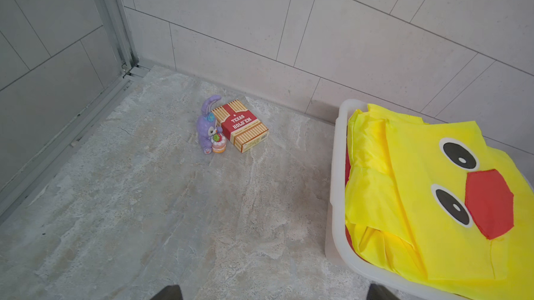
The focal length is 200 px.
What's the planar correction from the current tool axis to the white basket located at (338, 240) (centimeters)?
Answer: right 5.9 cm, down 5.5 cm
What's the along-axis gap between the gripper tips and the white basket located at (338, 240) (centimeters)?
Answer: 8.6 cm
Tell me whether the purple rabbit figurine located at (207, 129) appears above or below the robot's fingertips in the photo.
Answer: above
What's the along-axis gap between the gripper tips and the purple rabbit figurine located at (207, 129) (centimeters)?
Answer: 23.3 cm
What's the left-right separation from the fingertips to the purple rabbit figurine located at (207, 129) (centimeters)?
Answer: left 10.5 cm
